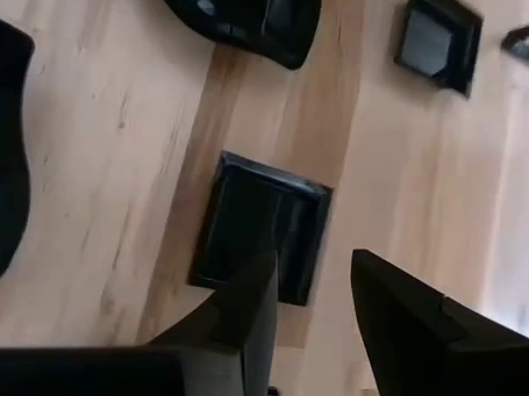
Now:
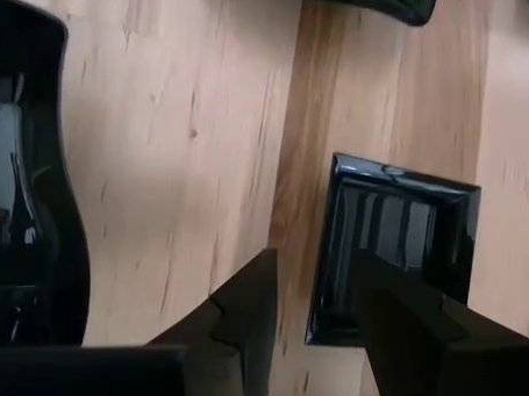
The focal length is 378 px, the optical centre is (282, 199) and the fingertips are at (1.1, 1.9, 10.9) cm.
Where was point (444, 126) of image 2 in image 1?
[318, 143]
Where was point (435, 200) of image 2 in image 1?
[301, 195]
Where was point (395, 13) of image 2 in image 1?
[278, 59]
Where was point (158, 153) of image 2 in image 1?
[92, 136]
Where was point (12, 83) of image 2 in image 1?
out of view
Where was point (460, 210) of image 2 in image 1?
[320, 205]
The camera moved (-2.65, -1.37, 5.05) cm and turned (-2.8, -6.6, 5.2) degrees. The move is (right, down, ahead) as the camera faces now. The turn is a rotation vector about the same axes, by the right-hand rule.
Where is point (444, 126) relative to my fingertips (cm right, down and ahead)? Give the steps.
Match in image 1: (318, 143)
Lens distortion: small
With the camera's turn undone = (318, 143) rotated by (2.8, 6.6, -5.2) degrees = (357, 118)
Disparity in x = 357 − 444 = -87 px
Pixels from centre = 357 − 282 = 75 px
Depth = (focal length × move right − pixels from centre × move ahead) / disparity = (378 × (-2.65) − 75 × 5.05) / (-87) = (-1001.7 − 378.75) / (-87) = -1380.45 / (-87) = 15.9 cm
Right of the camera = (x − centre x) × depth / focal length = (444 − 282) × 15.9 / 378 = 6.8 cm
Down from the camera = (y − centre y) × depth / focal length = (126 − 199) × 15.9 / 378 = -3.1 cm
From the fingertips = (right, down, depth) − fingertips = (6.8, -3.1, 15.9) − (1.1, 1.9, 10.9) = (5.7, -5.0, 5.0) cm
Is that point where the fingertips would close? no
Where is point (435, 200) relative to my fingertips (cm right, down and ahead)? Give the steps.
Match in image 1: (301, 195)
Lens distortion: small
With the camera's turn undone = (301, 195) rotated by (2.8, 6.6, -5.2) degrees = (344, 173)
Disparity in x = 344 − 435 = -91 px
Pixels from centre = 344 − 282 = 62 px
Depth = (focal length × move right − pixels from centre × move ahead) / disparity = (378 × (-2.65) − 62 × 5.05) / (-91) = (-1001.7 − 313.1) / (-91) = -1314.8 / (-91) = 14.4 cm
Right of the camera = (x − centre x) × depth / focal length = (435 − 282) × 14.4 / 378 = 5.8 cm
Down from the camera = (y − centre y) × depth / focal length = (200 − 199) × 14.4 / 378 = 0.0 cm
From the fingertips = (right, down, depth) − fingertips = (5.8, 0.0, 14.4) − (1.1, 1.9, 10.9) = (4.7, -1.9, 3.5) cm
Is that point where the fingertips would close? no
